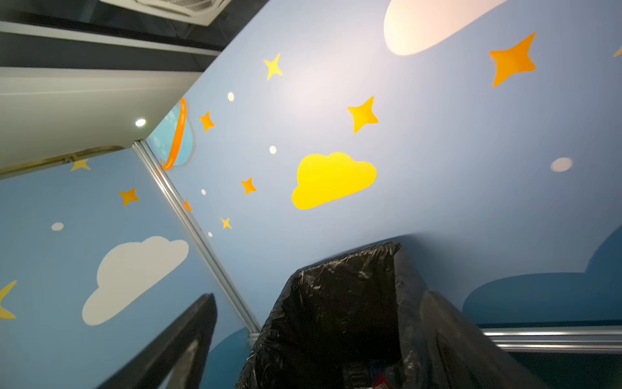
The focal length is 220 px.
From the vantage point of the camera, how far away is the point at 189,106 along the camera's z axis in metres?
0.67

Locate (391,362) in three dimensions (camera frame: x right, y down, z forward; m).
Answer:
(0.199, 0.435, 0.552)

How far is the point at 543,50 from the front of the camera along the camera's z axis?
34.6 centimetres

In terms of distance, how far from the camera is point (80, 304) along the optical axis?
59.4cm

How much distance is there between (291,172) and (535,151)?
0.50 metres

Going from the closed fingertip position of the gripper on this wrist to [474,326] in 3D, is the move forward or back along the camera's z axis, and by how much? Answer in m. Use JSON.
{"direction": "back", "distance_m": 0.026}

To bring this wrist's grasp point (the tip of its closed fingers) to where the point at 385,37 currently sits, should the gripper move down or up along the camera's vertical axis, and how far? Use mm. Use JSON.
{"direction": "up", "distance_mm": 303}

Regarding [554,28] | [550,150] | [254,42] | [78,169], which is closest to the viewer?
[554,28]

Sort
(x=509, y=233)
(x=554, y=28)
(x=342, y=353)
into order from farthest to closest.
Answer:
(x=342, y=353)
(x=509, y=233)
(x=554, y=28)

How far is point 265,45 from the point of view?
0.51m

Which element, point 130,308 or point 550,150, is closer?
point 550,150

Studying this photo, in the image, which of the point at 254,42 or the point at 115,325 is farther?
the point at 115,325

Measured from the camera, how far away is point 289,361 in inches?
16.95

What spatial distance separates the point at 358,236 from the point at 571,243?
40.8 centimetres

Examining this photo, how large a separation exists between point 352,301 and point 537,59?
1.861 feet

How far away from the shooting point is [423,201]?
495 millimetres

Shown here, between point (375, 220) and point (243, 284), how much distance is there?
1.988 ft

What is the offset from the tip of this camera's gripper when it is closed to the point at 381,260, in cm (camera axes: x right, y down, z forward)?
(15.7, 12.3, 39.8)

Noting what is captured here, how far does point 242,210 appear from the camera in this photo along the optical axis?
2.387 ft

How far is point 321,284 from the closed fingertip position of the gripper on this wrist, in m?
0.49

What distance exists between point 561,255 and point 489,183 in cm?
19.1

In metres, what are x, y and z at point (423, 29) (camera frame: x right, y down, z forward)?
(0.200, -0.251, 0.395)

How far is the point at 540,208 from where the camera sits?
0.41 metres

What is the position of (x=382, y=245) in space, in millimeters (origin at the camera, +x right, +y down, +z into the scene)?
(156, 139, 488)

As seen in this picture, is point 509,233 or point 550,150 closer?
point 550,150

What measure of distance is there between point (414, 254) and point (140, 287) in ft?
2.71

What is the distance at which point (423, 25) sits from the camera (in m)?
0.39
